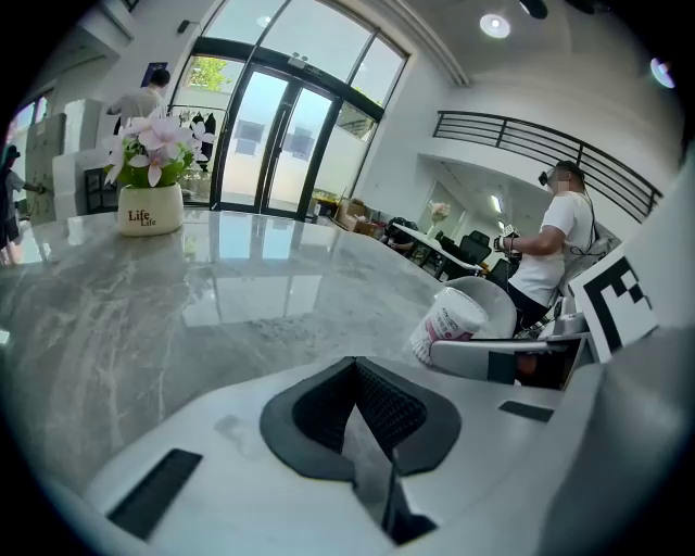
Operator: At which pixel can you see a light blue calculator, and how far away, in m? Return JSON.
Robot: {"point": null, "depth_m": null}
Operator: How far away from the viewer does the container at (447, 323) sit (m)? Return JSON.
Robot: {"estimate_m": 0.14}
